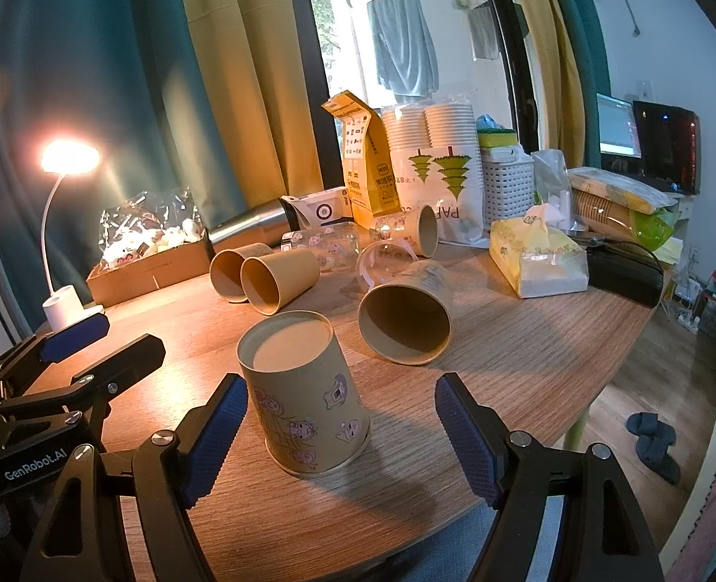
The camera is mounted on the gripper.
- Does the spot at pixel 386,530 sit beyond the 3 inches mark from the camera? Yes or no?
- yes
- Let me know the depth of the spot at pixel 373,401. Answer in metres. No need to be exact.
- 0.21 metres
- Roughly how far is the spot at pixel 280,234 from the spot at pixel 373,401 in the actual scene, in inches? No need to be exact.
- 16 inches
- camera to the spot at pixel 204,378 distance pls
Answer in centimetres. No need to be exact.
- 25 centimetres
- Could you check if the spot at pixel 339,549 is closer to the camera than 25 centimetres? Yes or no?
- yes
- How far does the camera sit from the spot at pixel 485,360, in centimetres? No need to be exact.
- 23 centimetres
